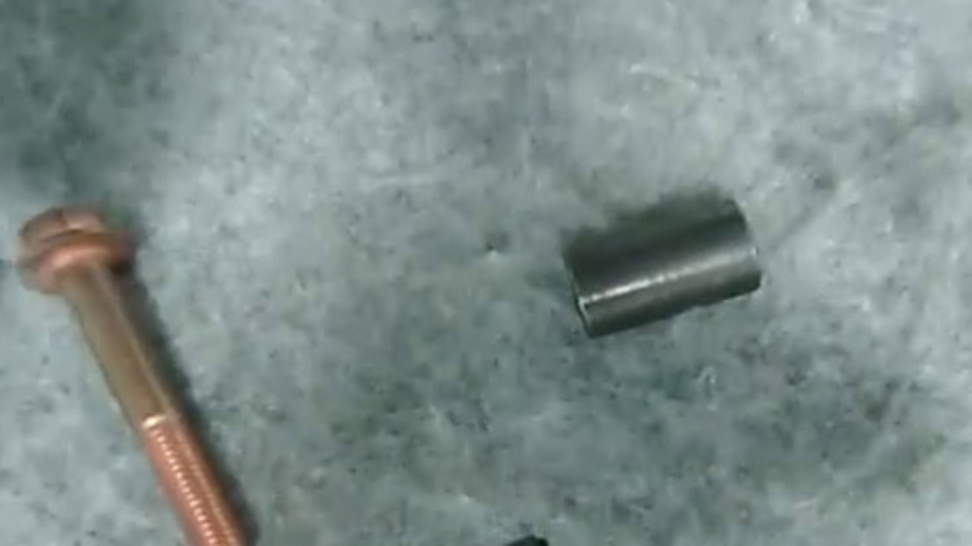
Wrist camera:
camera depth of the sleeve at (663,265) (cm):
16.2
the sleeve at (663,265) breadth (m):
0.033
